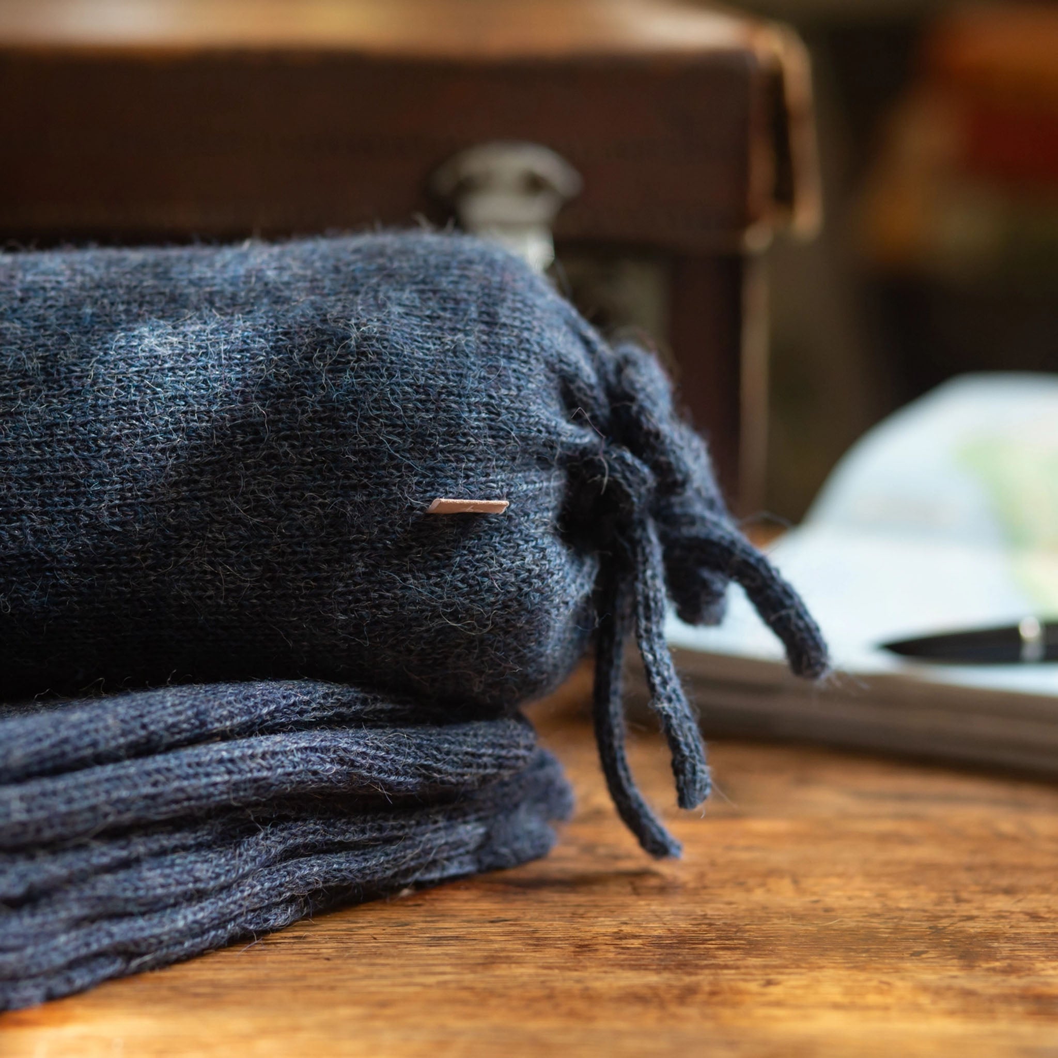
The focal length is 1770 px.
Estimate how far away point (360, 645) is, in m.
0.42
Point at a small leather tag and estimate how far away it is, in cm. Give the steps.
Position in the image: (469, 506)
Edges: (428, 509), (510, 504)
Size in the image = sqrt((510 - 428)**2 + (509 - 504)**2) = 82 px
Physical size ~ 1.9 cm
Distance = focal length * physical size / size in the image = 1770 * 1.9 / 82 = 41.0 cm
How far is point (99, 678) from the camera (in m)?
0.43
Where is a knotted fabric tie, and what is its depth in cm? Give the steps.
Position in the image: (662, 566)
Edges: (640, 350), (678, 854)
Size in the image = sqrt((678 - 640)**2 + (854 - 350)**2) = 505 px
Physical size ~ 12.9 cm
Distance = focal length * physical size / size in the image = 1770 * 12.9 / 505 = 45.2 cm
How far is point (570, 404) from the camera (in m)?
0.44
